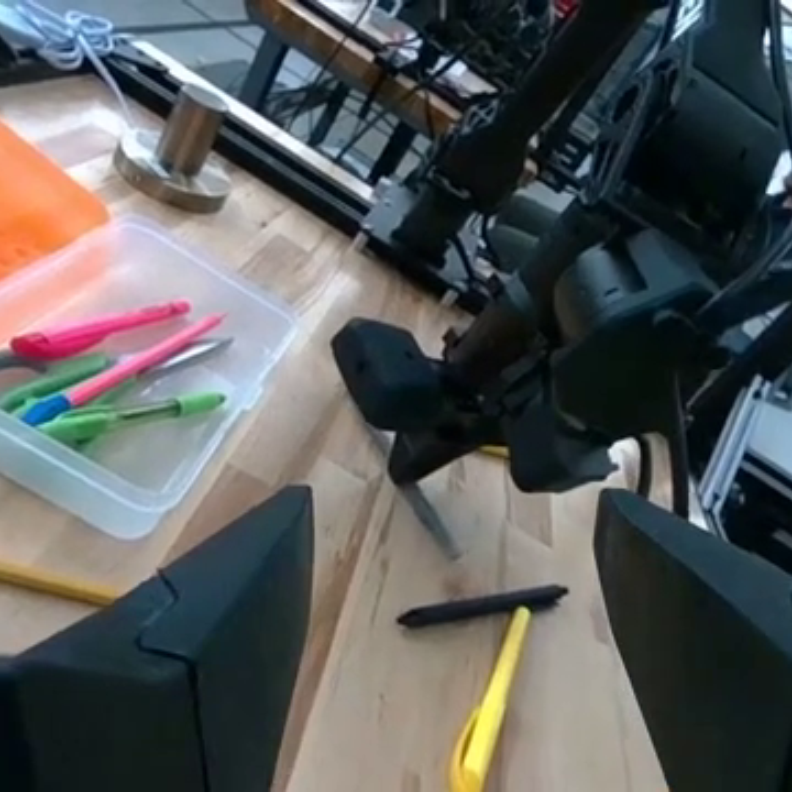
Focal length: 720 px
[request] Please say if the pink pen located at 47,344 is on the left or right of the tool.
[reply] Left, as far as I can tell.
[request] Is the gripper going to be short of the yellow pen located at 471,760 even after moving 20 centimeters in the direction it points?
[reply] Nope
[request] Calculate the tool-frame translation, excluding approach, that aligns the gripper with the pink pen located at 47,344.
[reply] Move the gripper 18.8 centimeters left and 3.8 centimeters down.
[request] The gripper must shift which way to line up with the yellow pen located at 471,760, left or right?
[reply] Right, I think.
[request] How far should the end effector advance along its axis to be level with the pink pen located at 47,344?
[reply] Around 24.6 centimeters to go.
